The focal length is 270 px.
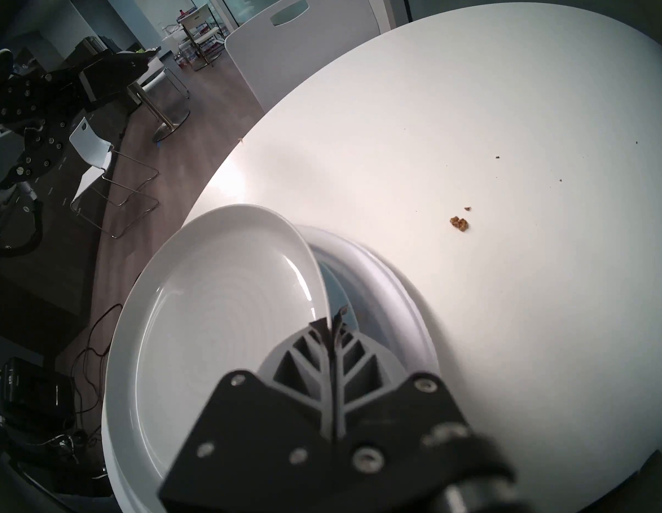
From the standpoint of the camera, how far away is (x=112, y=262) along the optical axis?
1940mm

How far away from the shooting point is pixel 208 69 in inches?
148.02

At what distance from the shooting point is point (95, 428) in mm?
1241

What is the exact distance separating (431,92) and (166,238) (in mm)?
1963

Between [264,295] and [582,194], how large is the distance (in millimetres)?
223

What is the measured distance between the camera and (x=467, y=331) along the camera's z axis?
14.5 centimetres

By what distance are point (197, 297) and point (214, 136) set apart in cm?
260.8

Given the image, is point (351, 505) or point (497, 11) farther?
point (497, 11)

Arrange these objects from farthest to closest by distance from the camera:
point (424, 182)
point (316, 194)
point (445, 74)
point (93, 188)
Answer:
point (93, 188) > point (445, 74) > point (316, 194) > point (424, 182)

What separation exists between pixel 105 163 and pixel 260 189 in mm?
2292

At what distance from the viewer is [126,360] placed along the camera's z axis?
0.568 feet

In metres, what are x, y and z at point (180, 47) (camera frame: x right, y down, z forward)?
(-2.419, -3.366, 3.635)

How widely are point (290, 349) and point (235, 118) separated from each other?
9.019 ft

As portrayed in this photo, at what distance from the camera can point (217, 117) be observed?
253.3 cm

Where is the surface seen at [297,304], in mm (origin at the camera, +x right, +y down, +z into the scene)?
(-19, 27, 153)

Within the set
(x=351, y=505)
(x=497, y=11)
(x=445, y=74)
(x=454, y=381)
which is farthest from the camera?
(x=497, y=11)

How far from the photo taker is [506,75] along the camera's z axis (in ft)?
0.780

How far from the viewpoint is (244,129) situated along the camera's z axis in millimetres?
2157

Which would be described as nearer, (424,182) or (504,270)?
(504,270)

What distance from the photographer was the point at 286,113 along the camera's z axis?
1.158ft

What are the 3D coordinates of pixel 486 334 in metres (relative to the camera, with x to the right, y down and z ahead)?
(0.086, 0.043, 0.140)

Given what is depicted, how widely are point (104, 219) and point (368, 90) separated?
10.111 ft

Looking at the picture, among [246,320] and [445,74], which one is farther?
[445,74]
